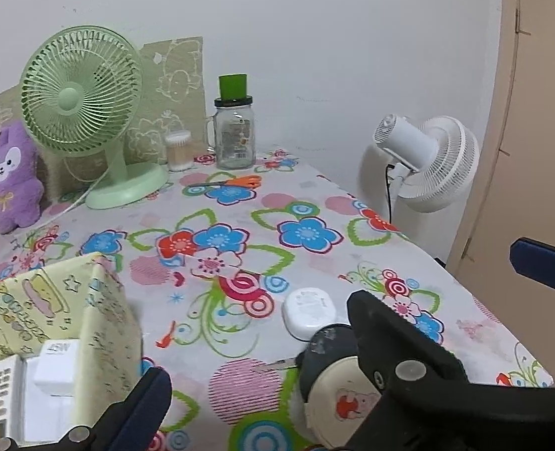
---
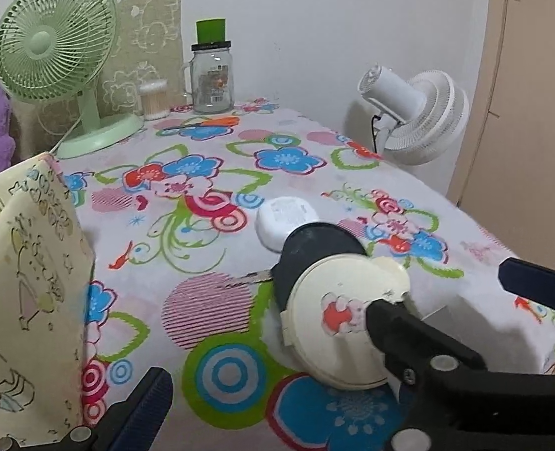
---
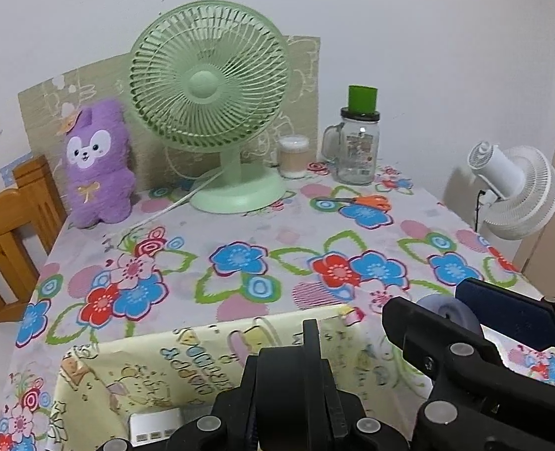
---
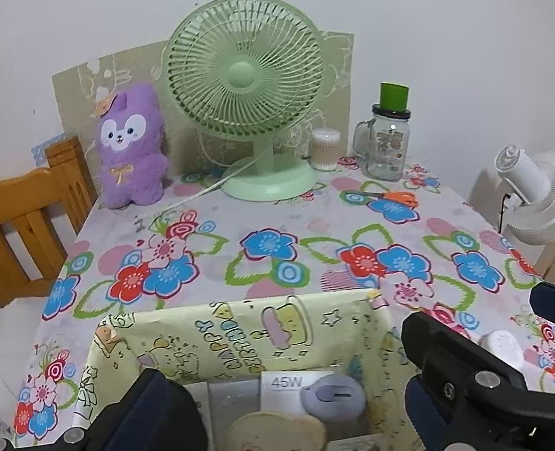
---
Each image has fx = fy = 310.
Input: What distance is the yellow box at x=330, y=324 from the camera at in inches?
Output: 7.9 inches
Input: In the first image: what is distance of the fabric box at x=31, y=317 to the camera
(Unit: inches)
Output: 7.5 inches
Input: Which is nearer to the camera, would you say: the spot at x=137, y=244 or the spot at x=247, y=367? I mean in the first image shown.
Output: the spot at x=247, y=367
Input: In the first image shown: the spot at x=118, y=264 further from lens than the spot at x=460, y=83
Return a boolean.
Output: false
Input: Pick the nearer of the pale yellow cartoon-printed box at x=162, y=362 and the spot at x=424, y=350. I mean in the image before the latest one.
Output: the spot at x=424, y=350
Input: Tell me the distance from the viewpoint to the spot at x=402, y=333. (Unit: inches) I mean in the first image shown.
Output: 2.8 inches
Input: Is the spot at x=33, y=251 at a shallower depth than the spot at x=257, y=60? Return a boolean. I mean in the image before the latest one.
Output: false
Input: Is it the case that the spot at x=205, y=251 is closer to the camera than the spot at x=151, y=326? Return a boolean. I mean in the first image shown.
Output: false
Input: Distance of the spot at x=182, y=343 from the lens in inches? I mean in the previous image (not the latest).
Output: 6.7 inches
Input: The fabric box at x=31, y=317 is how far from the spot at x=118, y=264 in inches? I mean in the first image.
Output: 6.1 inches
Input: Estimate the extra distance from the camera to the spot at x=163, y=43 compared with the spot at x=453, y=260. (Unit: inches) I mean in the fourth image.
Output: 4.1 inches
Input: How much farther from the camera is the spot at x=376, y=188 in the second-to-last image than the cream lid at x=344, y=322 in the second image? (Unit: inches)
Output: 16.5 inches
